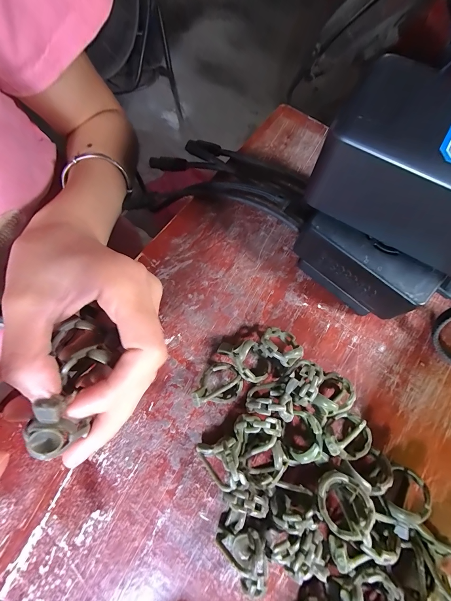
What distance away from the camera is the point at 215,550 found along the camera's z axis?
150 millimetres

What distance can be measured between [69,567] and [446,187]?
0.268 meters

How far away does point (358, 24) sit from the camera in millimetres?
867

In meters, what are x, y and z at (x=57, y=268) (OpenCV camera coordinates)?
(-0.077, -0.015, 0.119)

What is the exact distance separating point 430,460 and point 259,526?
110mm

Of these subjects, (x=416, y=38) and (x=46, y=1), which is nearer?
(x=46, y=1)

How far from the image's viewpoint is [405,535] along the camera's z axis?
0.141 metres

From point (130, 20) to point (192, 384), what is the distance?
1570mm

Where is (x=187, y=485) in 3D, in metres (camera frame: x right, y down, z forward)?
(-0.023, 0.113, 0.159)

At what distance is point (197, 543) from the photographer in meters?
0.151

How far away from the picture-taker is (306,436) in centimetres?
16.4

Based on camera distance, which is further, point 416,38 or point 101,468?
point 416,38

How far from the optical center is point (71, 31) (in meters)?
0.161

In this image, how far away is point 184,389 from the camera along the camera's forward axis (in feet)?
0.568

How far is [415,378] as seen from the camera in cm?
17.0

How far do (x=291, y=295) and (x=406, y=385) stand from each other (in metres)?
0.093

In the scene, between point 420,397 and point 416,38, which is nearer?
point 420,397

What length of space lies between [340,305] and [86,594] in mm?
230

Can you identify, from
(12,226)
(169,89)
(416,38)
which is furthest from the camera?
(169,89)

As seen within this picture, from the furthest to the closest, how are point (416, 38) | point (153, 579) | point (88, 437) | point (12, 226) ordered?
1. point (416, 38)
2. point (12, 226)
3. point (153, 579)
4. point (88, 437)

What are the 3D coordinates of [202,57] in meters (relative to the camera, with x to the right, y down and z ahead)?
(-0.123, -1.291, 1.375)

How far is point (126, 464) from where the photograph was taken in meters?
0.162

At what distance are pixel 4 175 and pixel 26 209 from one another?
0.095ft
